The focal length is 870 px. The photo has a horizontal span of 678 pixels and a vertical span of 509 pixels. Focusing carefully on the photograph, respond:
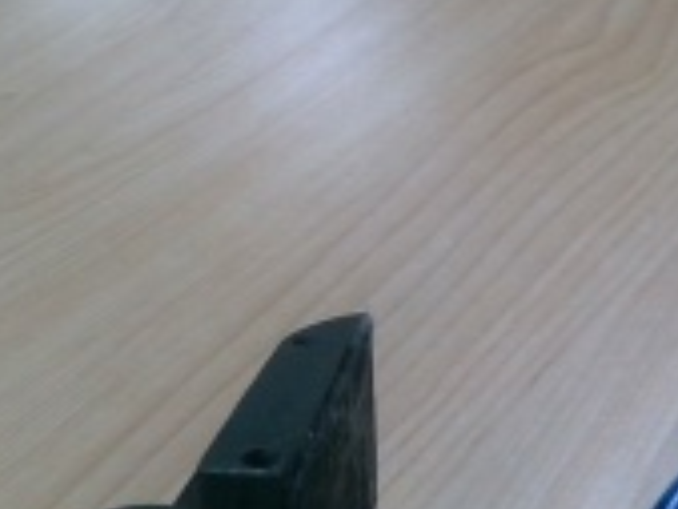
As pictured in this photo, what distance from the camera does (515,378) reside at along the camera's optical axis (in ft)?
0.715

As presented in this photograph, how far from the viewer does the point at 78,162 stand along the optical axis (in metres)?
0.312

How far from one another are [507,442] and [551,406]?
0.015 metres

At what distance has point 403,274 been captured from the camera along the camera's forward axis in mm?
249

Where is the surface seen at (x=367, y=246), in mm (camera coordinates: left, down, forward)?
(-9, -2, 259)

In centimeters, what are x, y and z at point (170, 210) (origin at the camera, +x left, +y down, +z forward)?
(5.1, -1.3, 28.7)

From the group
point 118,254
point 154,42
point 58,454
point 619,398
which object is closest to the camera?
point 619,398

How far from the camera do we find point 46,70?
13.76 inches

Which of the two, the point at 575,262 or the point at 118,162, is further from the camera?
the point at 118,162

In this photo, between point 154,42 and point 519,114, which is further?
point 154,42

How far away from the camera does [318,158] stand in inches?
11.32

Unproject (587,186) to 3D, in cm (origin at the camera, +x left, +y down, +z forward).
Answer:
(-7.4, -2.0, 25.4)

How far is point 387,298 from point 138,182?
100 mm

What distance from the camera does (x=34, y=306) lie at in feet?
0.894

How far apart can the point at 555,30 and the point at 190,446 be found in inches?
7.35

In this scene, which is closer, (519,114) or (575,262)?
(575,262)

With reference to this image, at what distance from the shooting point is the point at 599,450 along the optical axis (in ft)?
0.654

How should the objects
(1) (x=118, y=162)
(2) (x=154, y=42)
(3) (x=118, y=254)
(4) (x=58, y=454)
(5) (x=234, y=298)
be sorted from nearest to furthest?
(4) (x=58, y=454), (5) (x=234, y=298), (3) (x=118, y=254), (1) (x=118, y=162), (2) (x=154, y=42)

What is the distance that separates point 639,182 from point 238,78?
14.8 centimetres

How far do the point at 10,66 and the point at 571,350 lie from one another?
24.6 centimetres

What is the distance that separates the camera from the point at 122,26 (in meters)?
0.359

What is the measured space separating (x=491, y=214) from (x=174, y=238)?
97 mm

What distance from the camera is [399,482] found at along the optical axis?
8.16 inches
